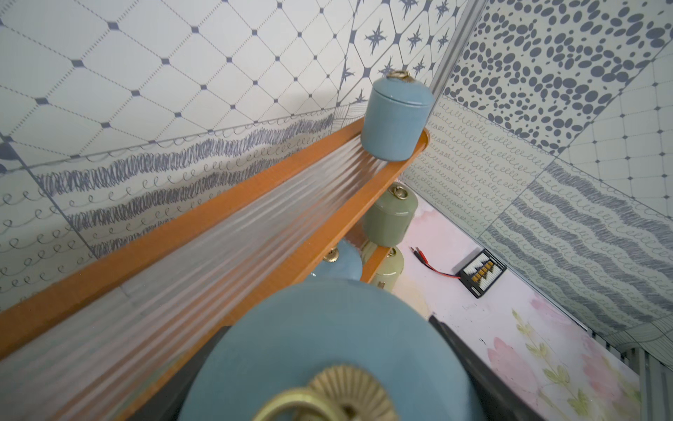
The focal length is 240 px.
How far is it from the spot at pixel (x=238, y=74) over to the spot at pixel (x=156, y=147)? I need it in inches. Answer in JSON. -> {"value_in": 5.2}
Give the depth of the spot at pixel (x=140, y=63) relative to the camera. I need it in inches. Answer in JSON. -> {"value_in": 9.2}
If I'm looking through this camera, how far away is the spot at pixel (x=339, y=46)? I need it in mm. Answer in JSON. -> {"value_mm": 385}
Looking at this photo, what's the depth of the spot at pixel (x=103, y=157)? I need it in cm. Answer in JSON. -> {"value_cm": 26.1}
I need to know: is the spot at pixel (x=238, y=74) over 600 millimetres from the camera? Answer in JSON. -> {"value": false}
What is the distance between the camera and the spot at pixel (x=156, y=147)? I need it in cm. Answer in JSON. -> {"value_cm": 29.0}
